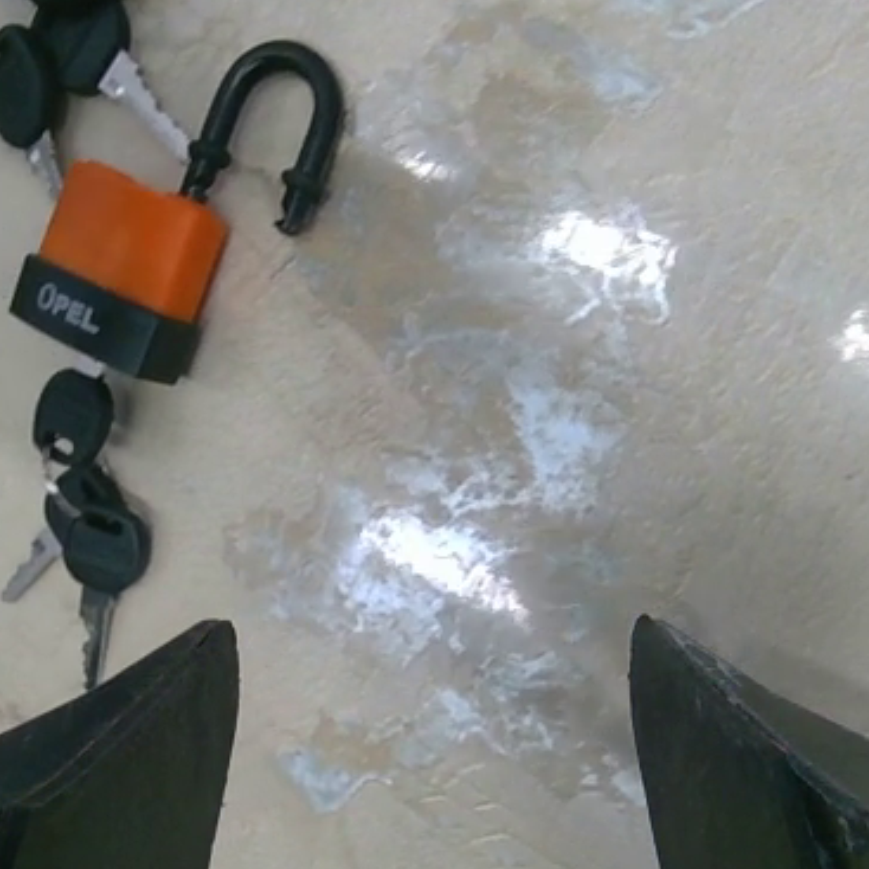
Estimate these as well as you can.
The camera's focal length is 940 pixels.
- The gripper needs to line up with the black shackle at <280, 58>; what side-to-side move does that take?
- Left by 3.4 cm
- Along the tool's pointing axis, how far past the tip is the black shackle at <280, 58>?
- 13.3 cm
- What is the lateral distance, with direction, from the gripper tips to the key at <22, 88>?
- Left by 10.5 cm
- what depth is the orange padlock at <117, 282> at
- 21.3 cm
- left shift needed to align gripper with the orange padlock at <117, 282>?
- Yes
- Teleop check — nudging the hand 26 cm forward, would it still be short of the key at <22, 88>?
- No
